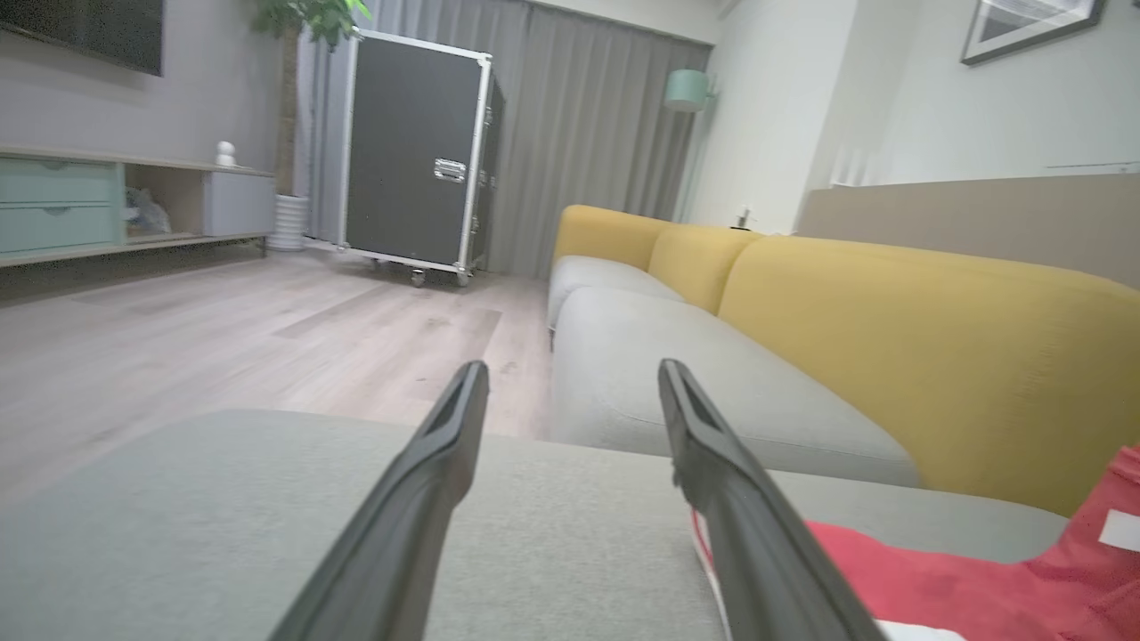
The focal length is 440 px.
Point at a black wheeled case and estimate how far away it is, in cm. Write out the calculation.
Location: (415, 152)
Opposite edges: (410, 267), (427, 42)
Apparent size = √((427 − 410)² + (267 − 42)²) = 226 px
Actual size ≈ 119.0 cm
Distance = focal length × actual size / apparent size = 440 × 119.0 / 226 = 231.7 cm
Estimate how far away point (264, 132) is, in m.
2.812
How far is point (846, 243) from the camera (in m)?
1.159
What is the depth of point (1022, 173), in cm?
117.3
